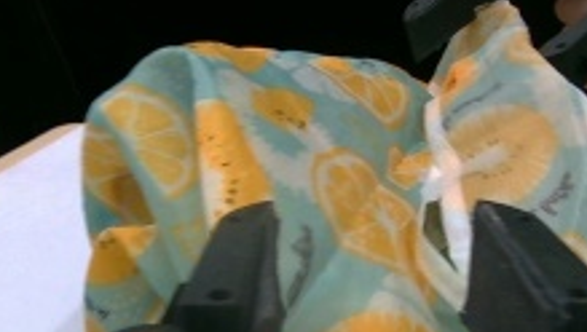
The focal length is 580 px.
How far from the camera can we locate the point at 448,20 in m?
0.270

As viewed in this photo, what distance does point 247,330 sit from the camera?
7.3 cm

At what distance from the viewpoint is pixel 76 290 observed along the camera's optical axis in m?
0.392

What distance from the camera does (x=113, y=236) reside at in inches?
7.04

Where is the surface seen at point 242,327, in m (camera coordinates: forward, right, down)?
(0.072, -0.006, 0.020)

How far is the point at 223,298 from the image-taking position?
0.244ft

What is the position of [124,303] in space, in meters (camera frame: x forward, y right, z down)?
(0.189, -0.055, 0.045)

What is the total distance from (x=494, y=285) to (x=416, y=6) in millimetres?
208

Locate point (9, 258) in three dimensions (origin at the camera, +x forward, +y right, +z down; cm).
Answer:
(43.3, -20.9, 6.9)

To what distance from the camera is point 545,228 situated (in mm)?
90

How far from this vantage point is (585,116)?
0.546 ft

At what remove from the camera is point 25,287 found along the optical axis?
399 mm

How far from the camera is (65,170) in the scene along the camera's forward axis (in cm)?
55.5

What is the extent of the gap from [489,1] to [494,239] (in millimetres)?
208

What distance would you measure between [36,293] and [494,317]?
0.371 metres
